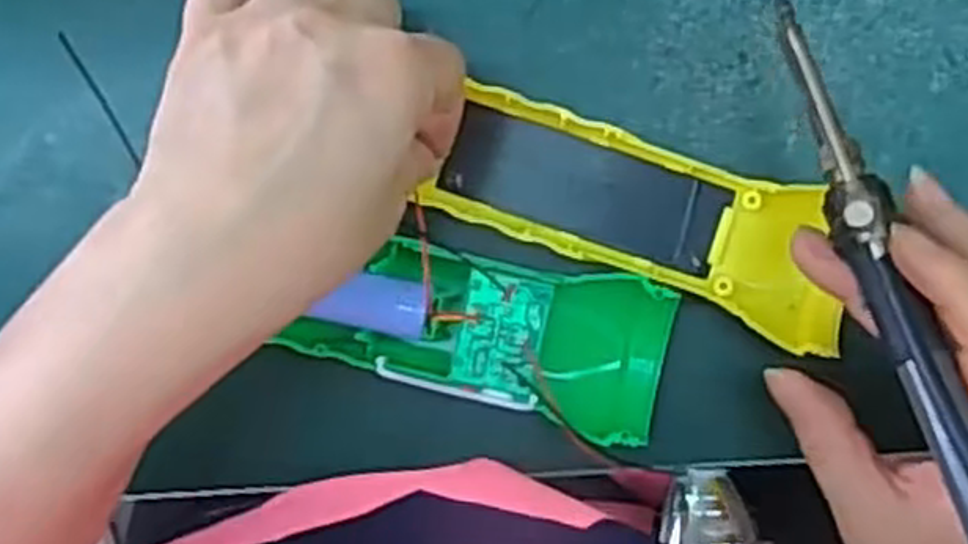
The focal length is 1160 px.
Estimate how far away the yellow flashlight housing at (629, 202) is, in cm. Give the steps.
Opposite edges: (421, 185), (841, 352)
Actual size ≈ 14.5 cm
Size in pixels = sqrt((841 - 421)^2 + (352 - 185)^2) = 452 px
Depth = focal length * actual size / size in pixels = 1160 * 14.5 / 452 = 37.2 cm
